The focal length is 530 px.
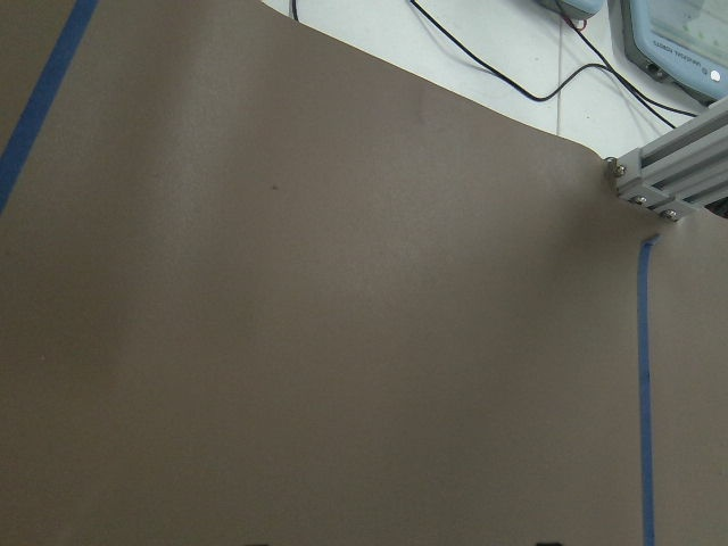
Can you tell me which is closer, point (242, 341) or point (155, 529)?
point (155, 529)

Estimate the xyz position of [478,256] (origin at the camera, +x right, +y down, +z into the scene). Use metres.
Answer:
(0.072, -0.013, 0.337)

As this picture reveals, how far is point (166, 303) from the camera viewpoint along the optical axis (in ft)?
0.835

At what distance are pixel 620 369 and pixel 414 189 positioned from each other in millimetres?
185

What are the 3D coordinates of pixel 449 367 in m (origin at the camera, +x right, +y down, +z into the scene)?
(0.049, 0.053, 0.305)

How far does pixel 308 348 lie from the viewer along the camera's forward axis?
276 mm

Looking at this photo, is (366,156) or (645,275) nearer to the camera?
(366,156)

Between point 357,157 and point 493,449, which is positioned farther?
point 357,157

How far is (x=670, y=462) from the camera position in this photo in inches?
13.81

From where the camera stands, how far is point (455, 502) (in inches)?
11.11

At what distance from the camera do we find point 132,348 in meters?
0.243

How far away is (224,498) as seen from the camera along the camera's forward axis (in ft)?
0.788

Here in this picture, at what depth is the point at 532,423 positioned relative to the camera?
1.036 ft

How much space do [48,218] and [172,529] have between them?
151 mm

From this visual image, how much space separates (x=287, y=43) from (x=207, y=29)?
0.047 m

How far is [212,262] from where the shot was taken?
26.9cm

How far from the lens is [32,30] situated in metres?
0.266

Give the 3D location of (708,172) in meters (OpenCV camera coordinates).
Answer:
(0.233, -0.070, 0.358)

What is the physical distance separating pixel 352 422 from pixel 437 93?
226 mm

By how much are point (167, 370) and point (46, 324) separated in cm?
5.5

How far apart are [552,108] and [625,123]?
0.108 meters

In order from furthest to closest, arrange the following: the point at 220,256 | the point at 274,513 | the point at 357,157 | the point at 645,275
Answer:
the point at 645,275, the point at 357,157, the point at 220,256, the point at 274,513

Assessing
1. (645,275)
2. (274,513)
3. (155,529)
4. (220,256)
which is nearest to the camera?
(155,529)
